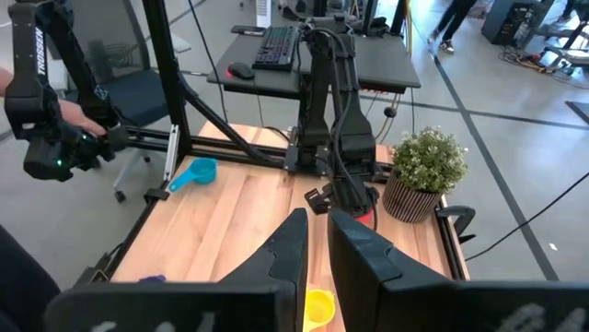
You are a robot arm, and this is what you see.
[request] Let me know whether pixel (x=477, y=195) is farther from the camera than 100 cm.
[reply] yes
